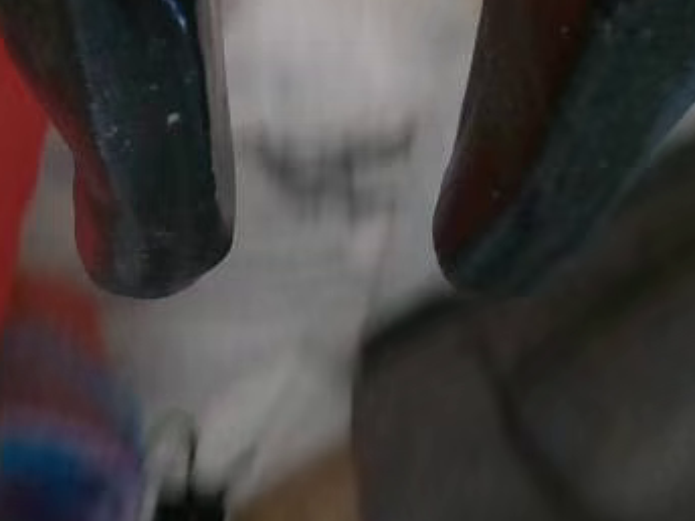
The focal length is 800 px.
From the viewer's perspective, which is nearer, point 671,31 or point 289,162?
point 671,31

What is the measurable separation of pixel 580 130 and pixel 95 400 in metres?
0.767

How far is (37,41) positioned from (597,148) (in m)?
0.045

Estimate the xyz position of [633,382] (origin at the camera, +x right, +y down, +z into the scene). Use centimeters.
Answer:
(27.9, 12.1, 80.8)

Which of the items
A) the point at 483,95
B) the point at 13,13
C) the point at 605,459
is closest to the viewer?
the point at 13,13

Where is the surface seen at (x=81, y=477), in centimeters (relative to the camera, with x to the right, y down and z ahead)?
(-27.3, 22.4, 79.0)

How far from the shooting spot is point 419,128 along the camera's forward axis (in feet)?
2.909

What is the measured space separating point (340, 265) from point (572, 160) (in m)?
0.904

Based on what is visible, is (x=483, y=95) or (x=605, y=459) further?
(x=605, y=459)

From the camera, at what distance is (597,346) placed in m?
0.835

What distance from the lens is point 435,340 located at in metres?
0.938

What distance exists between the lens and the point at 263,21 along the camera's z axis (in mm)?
771

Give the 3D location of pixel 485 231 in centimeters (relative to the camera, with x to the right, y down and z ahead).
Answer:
(1.5, -0.3, 8.7)

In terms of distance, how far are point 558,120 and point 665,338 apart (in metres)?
0.810

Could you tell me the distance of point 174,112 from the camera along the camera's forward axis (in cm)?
6.3

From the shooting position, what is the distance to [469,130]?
3.64 inches

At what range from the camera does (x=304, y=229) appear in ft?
3.047

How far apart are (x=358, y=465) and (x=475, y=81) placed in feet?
2.747

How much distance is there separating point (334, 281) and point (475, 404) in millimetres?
233

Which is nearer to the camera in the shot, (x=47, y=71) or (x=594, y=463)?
(x=47, y=71)

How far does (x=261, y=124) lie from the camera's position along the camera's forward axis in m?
0.837

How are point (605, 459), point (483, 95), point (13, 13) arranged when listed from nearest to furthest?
point (13, 13) → point (483, 95) → point (605, 459)

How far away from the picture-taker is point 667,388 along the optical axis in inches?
31.54
